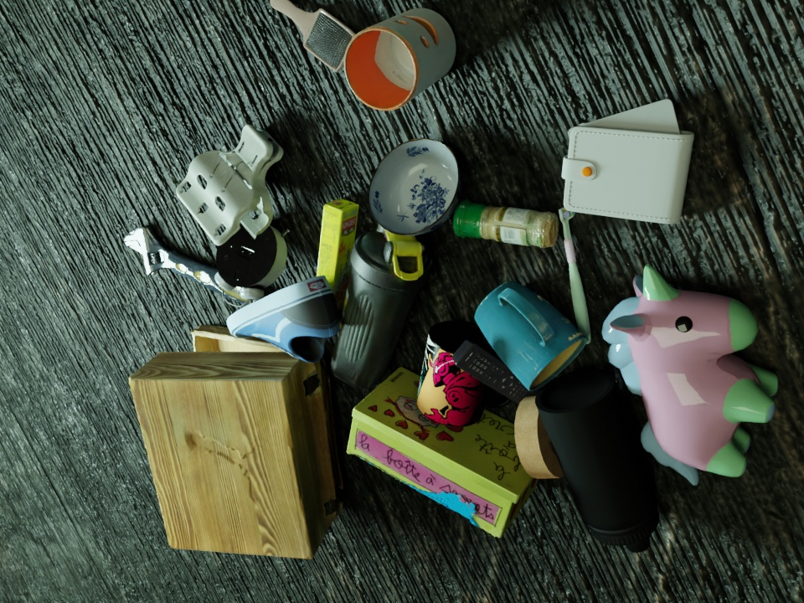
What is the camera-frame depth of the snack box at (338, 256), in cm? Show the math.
Edge pixels: (350, 201), (337, 300)
Physical span parallel to the image plane ~ 12.8 cm
Span in pixels = sqrt((350 - 337)**2 + (300 - 201)**2) = 100 px
Focal length ~ 770 px
Depth = focal length * physical span / span in pixels = 770 * 12.8 / 100 = 98.6 cm
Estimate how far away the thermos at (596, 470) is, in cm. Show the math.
Edge pixels: (572, 371), (643, 550)
Physical span parallel to the image plane ~ 21.0 cm
Span in pixels = sqrt((643 - 572)**2 + (550 - 371)**2) = 193 px
Depth = focal length * physical span / span in pixels = 770 * 21.0 / 193 = 83.8 cm
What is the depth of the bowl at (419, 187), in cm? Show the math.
Edge pixels: (414, 140), (413, 235)
Physical span parallel to the image plane ~ 10.8 cm
Span in pixels = sqrt((414 - 413)**2 + (235 - 140)**2) = 95 px
Depth = focal length * physical span / span in pixels = 770 * 10.8 / 95 = 87.5 cm
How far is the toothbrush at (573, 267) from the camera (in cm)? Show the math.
Edge pixels: (568, 210), (587, 343)
Physical span parallel to the image plane ~ 14.4 cm
Span in pixels = sqrt((587 - 568)**2 + (343 - 210)**2) = 134 px
Depth = focal length * physical span / span in pixels = 770 * 14.4 / 134 = 82.7 cm
